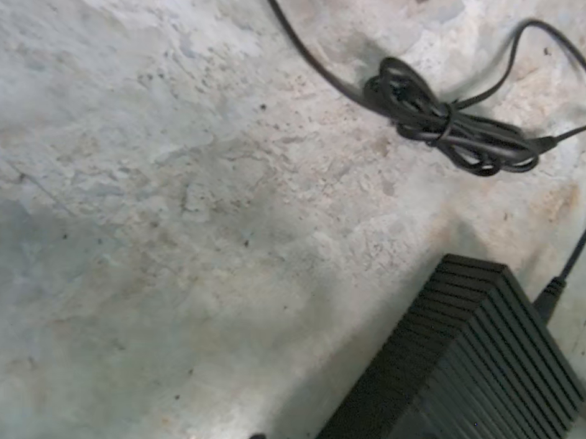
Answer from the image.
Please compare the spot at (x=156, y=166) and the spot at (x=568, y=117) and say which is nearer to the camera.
The spot at (x=156, y=166)
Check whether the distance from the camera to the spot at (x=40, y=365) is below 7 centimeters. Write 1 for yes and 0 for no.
0
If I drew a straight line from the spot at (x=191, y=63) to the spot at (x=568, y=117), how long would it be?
16.2 centimeters
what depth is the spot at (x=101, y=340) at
10.9 centimeters
